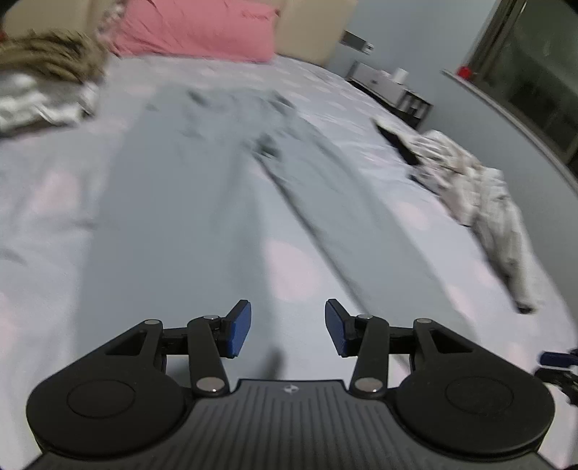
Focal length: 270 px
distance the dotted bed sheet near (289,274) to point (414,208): 12.9 inches
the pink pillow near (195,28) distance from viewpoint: 27.8 inches
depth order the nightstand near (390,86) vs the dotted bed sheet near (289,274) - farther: the nightstand
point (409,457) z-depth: 1.4 inches
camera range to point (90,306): 6.3 inches
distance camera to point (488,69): 45.6 inches
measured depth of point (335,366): 8.4 inches
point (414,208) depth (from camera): 18.7 inches
